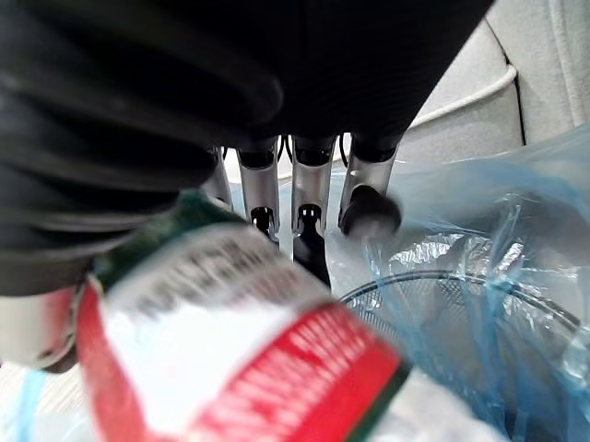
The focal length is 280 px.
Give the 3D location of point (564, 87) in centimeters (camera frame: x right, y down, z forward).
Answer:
(23.6, -12.3, 23.0)

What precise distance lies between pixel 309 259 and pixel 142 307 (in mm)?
76

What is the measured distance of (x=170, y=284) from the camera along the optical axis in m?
0.064

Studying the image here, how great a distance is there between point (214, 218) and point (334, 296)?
3.8 centimetres

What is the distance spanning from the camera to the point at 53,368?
80 mm

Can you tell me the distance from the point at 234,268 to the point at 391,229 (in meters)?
0.073

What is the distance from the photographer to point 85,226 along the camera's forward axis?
0.055 metres

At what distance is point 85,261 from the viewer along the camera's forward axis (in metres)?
0.061

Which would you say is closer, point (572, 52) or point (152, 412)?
point (152, 412)

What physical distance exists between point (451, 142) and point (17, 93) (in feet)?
1.079

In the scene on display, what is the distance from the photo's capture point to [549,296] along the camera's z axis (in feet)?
0.351

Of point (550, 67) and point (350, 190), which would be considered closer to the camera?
point (350, 190)

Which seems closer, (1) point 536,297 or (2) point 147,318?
(2) point 147,318

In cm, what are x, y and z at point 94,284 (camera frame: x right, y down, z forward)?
(-4.4, 1.2, 6.4)

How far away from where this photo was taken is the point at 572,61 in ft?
0.725

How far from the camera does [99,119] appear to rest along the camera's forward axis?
0.046 metres

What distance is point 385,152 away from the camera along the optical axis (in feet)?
0.345
